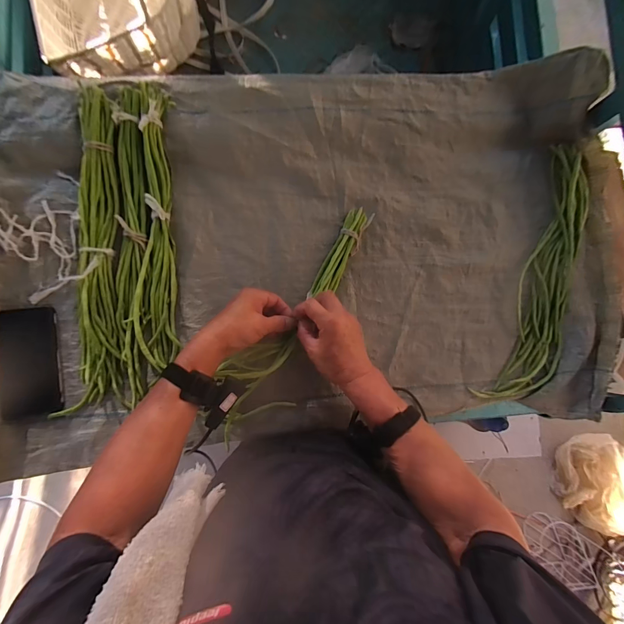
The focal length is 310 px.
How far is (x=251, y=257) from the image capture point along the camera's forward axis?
552 mm

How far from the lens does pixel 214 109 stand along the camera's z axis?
1.808 feet

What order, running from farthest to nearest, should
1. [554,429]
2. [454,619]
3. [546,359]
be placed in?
[554,429] > [546,359] > [454,619]

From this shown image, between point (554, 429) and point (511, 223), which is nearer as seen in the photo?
point (511, 223)

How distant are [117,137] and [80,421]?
46.9cm

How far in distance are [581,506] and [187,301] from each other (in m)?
1.904

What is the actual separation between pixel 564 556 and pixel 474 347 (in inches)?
61.26

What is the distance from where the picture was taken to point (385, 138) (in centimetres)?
57.8

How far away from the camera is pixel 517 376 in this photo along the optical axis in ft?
1.809

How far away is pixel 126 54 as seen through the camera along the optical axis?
2.231 feet

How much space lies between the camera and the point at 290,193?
57.0 cm

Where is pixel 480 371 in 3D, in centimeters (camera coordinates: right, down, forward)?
(29.6, 10.4, 55.2)

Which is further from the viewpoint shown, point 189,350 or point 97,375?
point 97,375

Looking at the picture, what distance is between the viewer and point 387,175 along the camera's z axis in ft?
1.904

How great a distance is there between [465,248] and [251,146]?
0.424m

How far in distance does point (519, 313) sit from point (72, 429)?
30.04 inches

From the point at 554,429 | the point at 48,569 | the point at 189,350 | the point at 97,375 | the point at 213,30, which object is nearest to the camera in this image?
the point at 48,569

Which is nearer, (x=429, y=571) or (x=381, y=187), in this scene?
(x=429, y=571)

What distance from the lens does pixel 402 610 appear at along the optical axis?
0.188 metres

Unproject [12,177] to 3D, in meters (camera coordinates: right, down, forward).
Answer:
(-0.508, -0.229, 0.532)

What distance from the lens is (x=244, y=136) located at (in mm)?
554

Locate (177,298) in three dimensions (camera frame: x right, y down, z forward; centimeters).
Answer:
(-22.9, -2.2, 53.3)

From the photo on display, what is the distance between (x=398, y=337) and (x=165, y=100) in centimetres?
57.3
